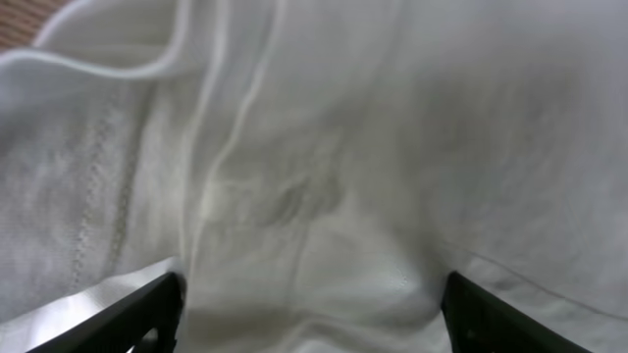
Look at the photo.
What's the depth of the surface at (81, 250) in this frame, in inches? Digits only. 3.5
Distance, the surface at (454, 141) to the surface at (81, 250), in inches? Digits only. 4.1
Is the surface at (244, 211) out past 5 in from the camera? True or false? false
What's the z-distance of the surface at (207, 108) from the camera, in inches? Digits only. 2.8
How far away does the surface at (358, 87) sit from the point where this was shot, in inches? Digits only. 2.8
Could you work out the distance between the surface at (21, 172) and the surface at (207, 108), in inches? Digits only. 2.0
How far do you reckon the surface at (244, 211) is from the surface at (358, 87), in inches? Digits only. 1.7
